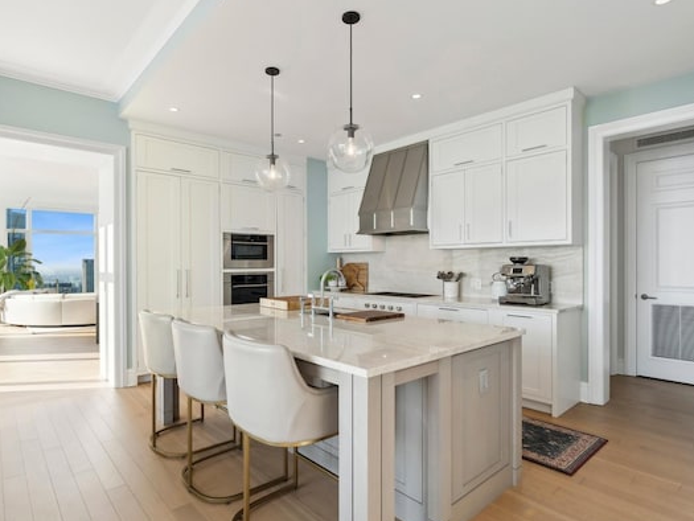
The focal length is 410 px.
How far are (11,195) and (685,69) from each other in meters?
11.1

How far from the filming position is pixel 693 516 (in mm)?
1983

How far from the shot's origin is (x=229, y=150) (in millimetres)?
4761

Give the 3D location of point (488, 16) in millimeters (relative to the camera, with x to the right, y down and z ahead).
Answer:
(807, -1394, 2400)

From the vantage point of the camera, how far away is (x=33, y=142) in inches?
142

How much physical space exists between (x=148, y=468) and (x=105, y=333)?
239cm

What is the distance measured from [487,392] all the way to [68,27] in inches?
143

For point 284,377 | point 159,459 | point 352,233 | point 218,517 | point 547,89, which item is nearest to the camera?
point 284,377

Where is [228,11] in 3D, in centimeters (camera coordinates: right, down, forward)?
(-67, -140, 231)

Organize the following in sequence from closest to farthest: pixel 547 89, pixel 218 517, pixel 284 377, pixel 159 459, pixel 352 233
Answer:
pixel 284 377 → pixel 218 517 → pixel 159 459 → pixel 547 89 → pixel 352 233

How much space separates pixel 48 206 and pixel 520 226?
1047cm

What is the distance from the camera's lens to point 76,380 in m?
4.19

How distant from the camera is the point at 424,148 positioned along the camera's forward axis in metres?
4.56

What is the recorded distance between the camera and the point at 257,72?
305 centimetres

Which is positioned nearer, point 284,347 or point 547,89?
point 284,347

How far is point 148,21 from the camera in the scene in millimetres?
2864

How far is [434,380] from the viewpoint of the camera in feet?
5.72

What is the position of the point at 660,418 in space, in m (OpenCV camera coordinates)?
(2.43, 1.23, 3.24)

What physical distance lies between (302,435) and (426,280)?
3.50 metres

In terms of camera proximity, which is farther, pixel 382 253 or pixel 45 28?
pixel 382 253

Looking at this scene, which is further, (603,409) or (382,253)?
(382,253)

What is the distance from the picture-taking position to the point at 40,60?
10.8 ft

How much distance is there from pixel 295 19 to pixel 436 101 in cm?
168
